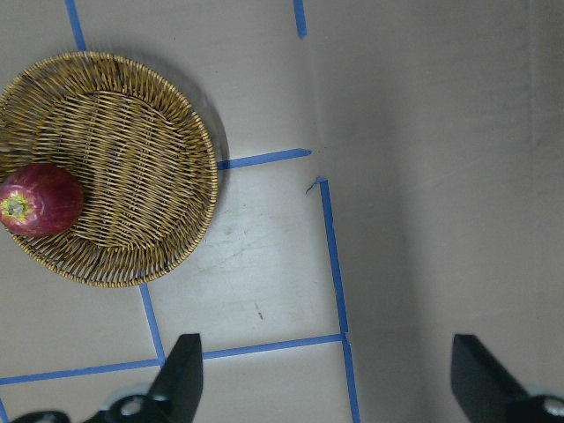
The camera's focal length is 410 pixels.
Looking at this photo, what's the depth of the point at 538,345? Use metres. 0.532 m
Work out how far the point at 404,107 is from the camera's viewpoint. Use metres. 0.456 m
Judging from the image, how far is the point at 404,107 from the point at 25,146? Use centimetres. 42.7 cm
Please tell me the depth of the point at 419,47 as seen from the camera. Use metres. 0.440 m
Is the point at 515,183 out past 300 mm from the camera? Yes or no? Yes
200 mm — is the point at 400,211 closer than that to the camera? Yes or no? No
